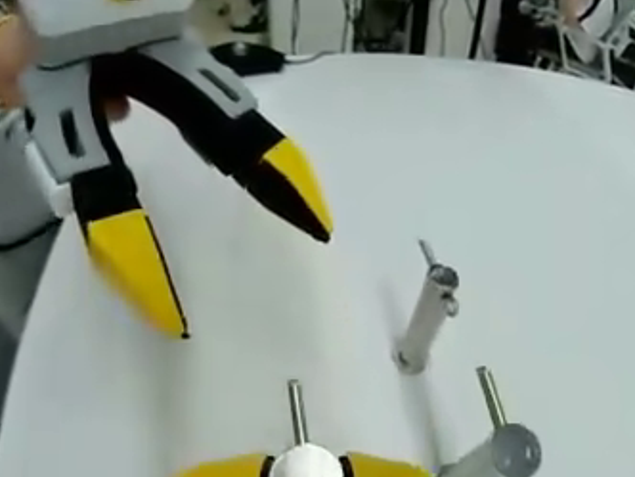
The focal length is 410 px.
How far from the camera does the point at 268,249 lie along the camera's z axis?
0.799 ft

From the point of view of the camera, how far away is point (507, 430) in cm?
10.2

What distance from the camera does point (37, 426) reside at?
0.152m

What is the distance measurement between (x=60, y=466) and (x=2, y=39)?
0.218 m

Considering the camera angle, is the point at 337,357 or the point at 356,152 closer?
the point at 337,357

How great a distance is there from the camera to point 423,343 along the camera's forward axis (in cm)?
16.9

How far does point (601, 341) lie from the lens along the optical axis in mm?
196

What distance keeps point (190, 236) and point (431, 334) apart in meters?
0.162

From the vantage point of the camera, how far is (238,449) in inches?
6.13

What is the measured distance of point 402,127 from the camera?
361 millimetres

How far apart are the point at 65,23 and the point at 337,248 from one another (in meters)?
0.189

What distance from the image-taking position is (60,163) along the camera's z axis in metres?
0.123

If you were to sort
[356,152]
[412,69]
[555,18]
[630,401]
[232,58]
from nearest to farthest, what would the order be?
[630,401], [356,152], [232,58], [412,69], [555,18]

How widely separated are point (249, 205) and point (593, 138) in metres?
0.404

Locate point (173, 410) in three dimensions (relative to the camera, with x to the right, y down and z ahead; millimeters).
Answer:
(-66, 78, 166)

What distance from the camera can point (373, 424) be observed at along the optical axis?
0.166 meters

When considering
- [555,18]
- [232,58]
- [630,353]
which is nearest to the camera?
[630,353]

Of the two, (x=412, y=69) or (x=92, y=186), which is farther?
(x=412, y=69)

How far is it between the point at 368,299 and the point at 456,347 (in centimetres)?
5.4

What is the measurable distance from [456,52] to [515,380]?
203.7 centimetres

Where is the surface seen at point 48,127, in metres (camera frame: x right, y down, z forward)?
(-0.101, -0.045, 0.126)

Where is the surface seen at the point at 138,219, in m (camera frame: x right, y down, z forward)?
(-0.061, -0.007, 0.129)

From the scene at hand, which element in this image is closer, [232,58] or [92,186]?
[92,186]
